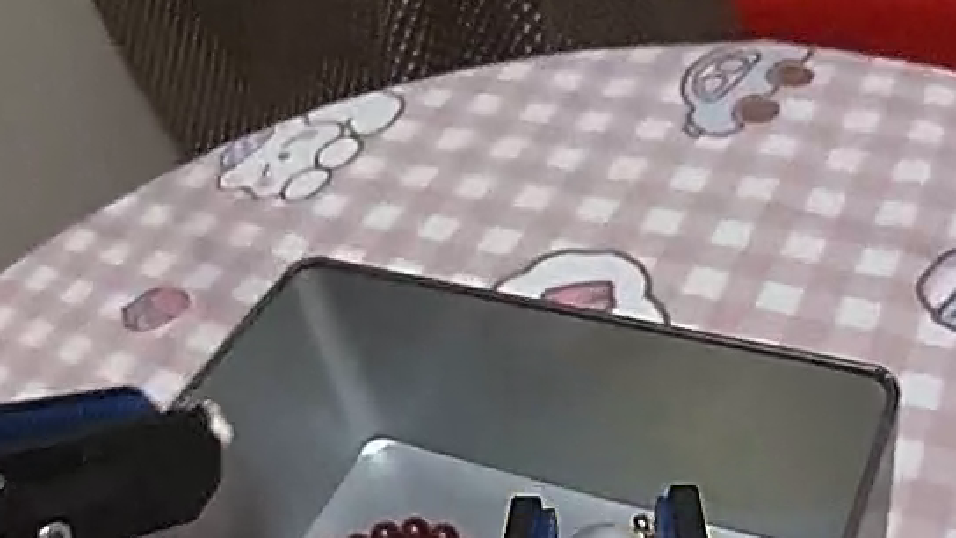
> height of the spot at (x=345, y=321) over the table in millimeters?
It's 51mm up.
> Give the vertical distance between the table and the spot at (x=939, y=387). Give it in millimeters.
It's 0mm up.
